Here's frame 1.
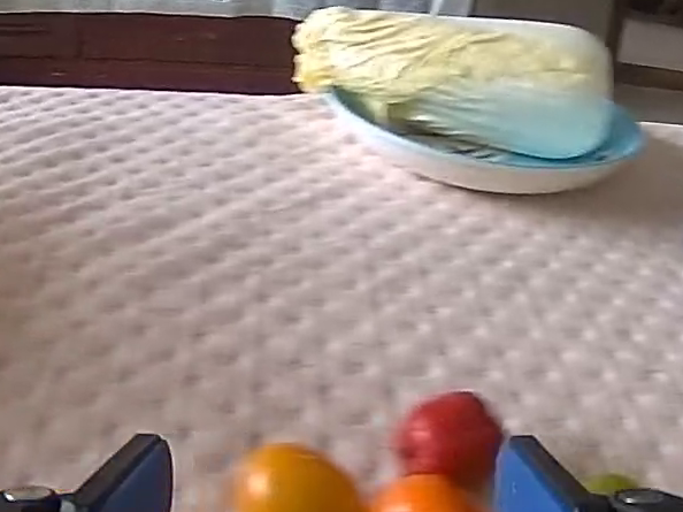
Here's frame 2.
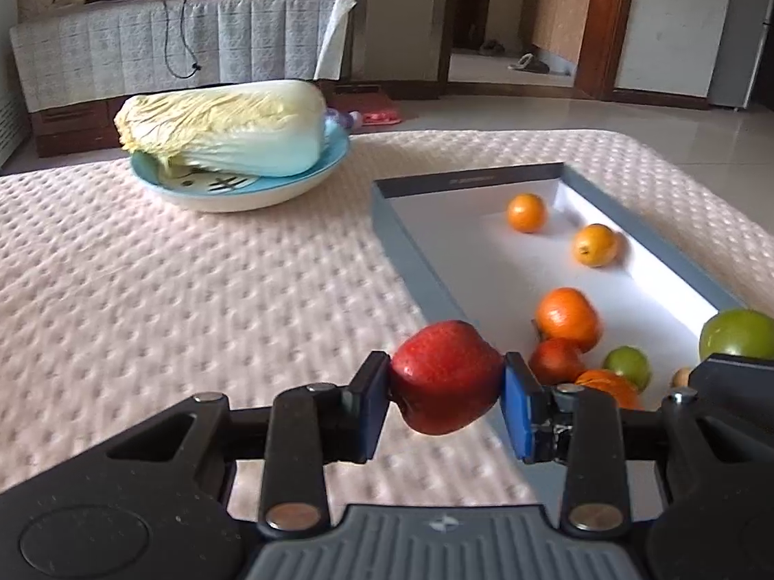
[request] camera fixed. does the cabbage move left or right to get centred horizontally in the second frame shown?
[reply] Right
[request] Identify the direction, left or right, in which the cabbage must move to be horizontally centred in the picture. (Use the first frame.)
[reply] Left
